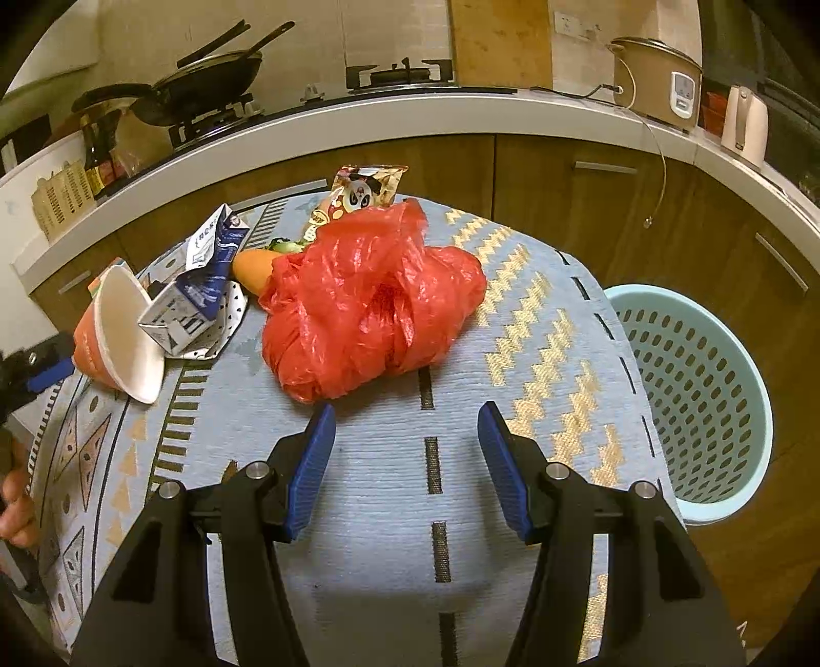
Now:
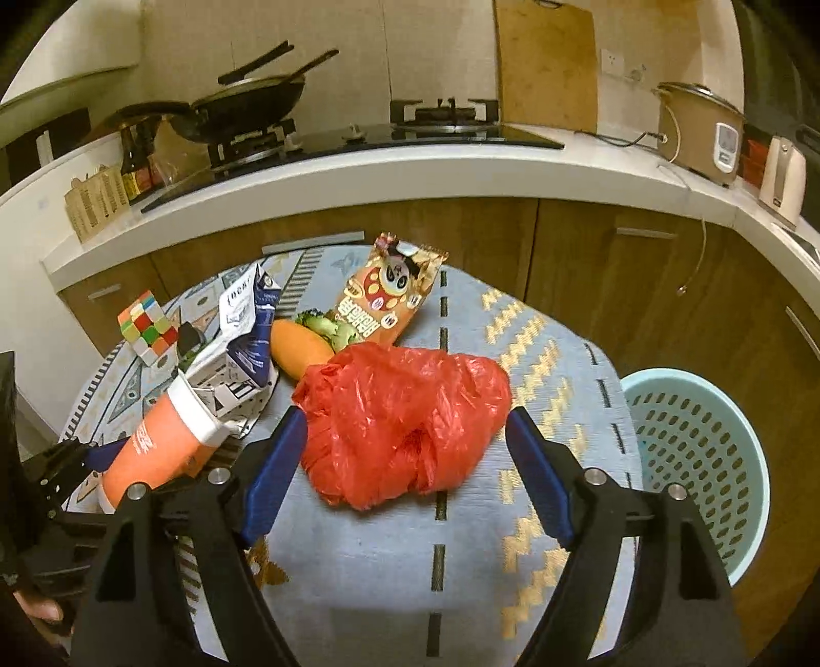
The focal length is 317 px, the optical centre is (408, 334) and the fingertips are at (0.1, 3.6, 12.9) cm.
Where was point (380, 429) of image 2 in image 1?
[350, 286]
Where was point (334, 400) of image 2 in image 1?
[301, 279]
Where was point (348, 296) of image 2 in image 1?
[313, 224]
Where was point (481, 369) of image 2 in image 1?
[450, 256]
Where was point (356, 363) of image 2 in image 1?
[322, 239]
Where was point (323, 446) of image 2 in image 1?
[291, 332]
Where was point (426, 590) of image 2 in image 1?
[423, 493]
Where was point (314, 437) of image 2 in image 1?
[281, 326]
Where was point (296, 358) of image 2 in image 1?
[264, 276]
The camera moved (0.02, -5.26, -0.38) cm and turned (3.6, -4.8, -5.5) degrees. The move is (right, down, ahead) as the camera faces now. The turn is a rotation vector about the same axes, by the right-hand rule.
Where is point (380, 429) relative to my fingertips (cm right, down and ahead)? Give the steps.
Match in image 1: (350, 286)
Lens distortion: small
With the camera's turn undone = (350, 286) rotated by (-3.6, 4.8, 5.5) degrees = (381, 303)
Shift in y = 303 − 429 = -126 px
Pixels from centre = 303 − 334 = -31 px
Depth = (focal length × move down − pixels from centre × move ahead) ÷ shift = (317 × (-5.26) − (-31) × (-0.38)) ÷ (-126) = (-1667.42 − 11.78) ÷ (-126) = -1679.2 ÷ (-126) = 13.3 cm
Right of the camera = (x − centre x) × depth ÷ focal length = (380 − 408) × 13.3 ÷ 317 = -1.2 cm
Down from the camera = (y − centre y) × depth ÷ focal length = (429 − 334) × 13.3 ÷ 317 = 4.0 cm
Offset = (right, down, depth) − fingertips = (-1.2, 4.0, 13.3) − (0.1, 3.6, 12.9) = (-1.3, 0.4, 0.4) cm
Between the fingers? yes
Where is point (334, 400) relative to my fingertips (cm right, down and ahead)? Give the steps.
Match in image 1: (301, 279)
Lens distortion: small
With the camera's turn undone = (301, 279) rotated by (-3.6, 4.8, 5.5) degrees = (335, 292)
Shift in y = 292 − 400 = -108 px
Pixels from centre = 292 − 334 = -42 px
Depth = (focal length × move down − pixels from centre × move ahead) ÷ shift = (317 × (-5.26) − (-42) × (-0.38)) ÷ (-108) = (-1667.42 − 15.96) ÷ (-108) = -1683.38 ÷ (-108) = 15.6 cm
Right of the camera ≈ -3.8 cm
Down from the camera ≈ 3.4 cm
Offset = (right, down, depth) − fingertips = (-3.8, 3.4, 15.6) − (0.1, 3.6, 12.9) = (-3.9, -0.2, 2.7) cm
Between the fingers? no
